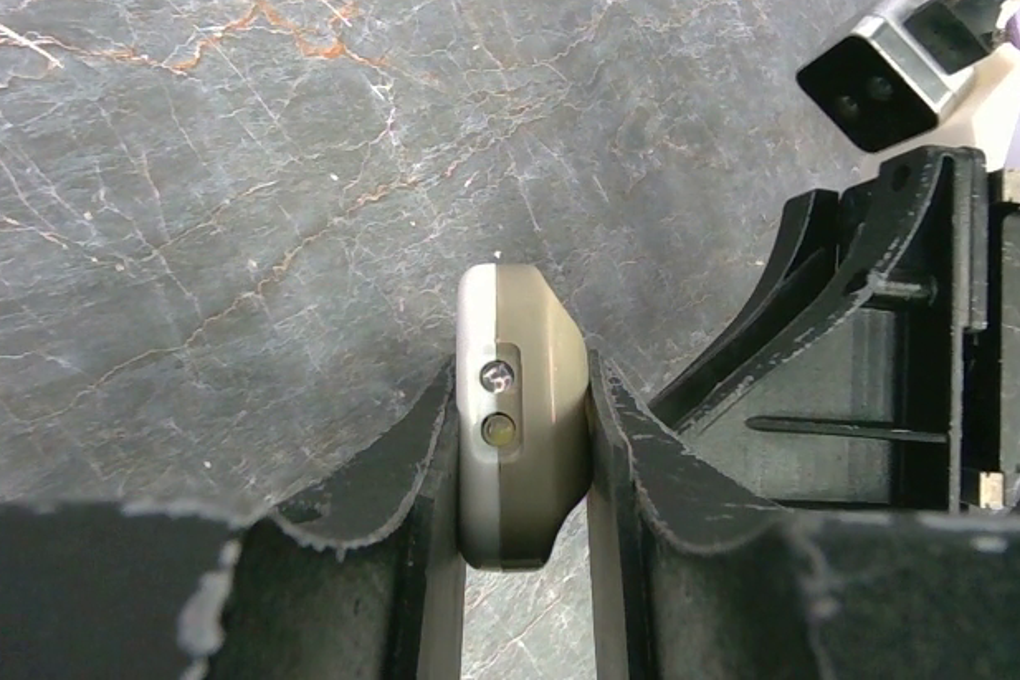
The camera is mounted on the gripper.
Edge to edge, the remote control at 521,416 spans 2 cm.
Taking its longest dimension, the remote control at 521,416 measures about 5 cm.
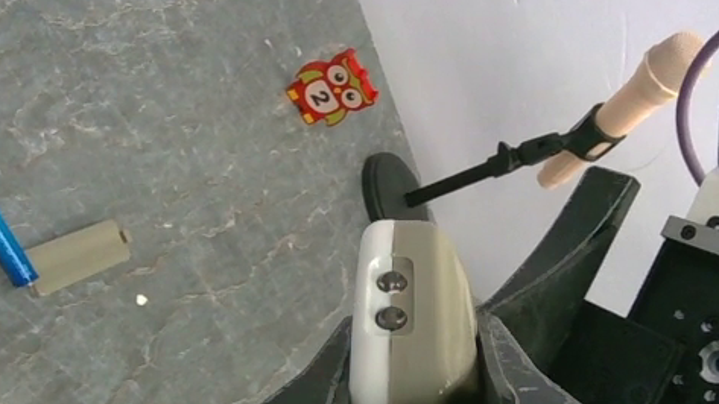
Edge to edge, the red owl tile at 330,87 spans 7 cm.
